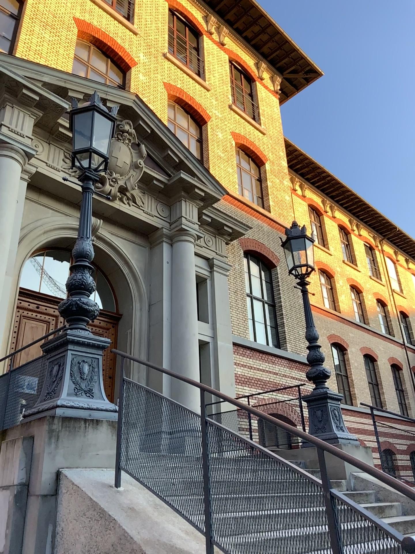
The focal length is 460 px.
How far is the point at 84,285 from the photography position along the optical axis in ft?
15.1

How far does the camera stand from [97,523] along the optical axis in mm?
2938

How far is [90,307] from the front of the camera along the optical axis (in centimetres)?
451

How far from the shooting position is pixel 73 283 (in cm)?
466

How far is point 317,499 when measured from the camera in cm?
204

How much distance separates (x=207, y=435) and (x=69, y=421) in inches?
55.6

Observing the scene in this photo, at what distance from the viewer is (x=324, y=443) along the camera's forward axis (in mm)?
2012

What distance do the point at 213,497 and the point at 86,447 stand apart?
1.41 metres

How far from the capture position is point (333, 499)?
6.35ft

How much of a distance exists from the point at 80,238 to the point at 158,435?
236cm

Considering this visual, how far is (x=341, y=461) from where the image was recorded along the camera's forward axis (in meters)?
1.93

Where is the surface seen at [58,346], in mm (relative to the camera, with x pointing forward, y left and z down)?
(4414, 1424, 720)

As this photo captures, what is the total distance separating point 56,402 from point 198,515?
1.66 metres

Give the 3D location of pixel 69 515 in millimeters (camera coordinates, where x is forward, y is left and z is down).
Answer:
(3166, 947, 1678)

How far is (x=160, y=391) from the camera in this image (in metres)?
3.34

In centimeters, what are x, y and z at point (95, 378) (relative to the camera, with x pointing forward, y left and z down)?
(413, 100, 97)
